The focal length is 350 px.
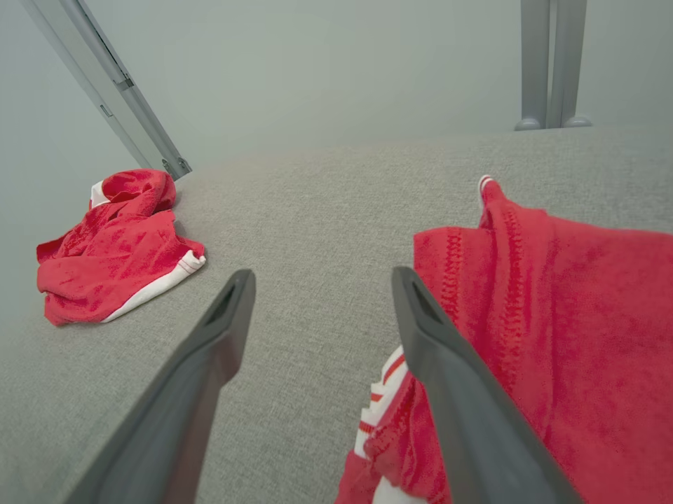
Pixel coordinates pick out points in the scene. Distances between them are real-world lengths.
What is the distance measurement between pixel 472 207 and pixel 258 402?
0.641 ft

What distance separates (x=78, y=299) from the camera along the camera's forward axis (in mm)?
314

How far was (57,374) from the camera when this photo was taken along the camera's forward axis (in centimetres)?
27.9

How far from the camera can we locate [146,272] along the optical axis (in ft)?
1.069

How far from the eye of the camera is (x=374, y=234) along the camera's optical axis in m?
0.267

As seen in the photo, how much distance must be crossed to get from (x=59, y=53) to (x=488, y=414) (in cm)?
119.9

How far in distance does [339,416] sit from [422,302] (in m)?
0.109

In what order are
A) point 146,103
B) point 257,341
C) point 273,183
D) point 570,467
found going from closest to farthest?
point 570,467, point 257,341, point 273,183, point 146,103

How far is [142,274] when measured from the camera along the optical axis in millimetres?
327

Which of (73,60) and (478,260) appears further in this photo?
(73,60)

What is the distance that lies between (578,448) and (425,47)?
0.625 meters

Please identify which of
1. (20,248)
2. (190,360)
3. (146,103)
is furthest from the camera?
(146,103)

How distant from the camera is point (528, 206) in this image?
24.1 centimetres

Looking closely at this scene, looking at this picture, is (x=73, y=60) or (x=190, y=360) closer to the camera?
(x=190, y=360)

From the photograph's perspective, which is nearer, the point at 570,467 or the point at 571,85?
the point at 570,467

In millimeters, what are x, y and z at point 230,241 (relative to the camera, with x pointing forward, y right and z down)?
(330, -102, -10)

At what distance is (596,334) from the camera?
12.4 centimetres

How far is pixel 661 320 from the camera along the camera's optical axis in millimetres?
121

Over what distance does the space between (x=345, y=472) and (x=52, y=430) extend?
24.0cm

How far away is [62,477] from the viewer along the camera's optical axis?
0.209 m

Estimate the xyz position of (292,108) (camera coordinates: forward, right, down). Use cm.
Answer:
(79.0, -10.1, -33.0)

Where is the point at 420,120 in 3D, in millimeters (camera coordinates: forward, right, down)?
(678, 161, -253)

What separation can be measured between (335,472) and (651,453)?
4.58 inches
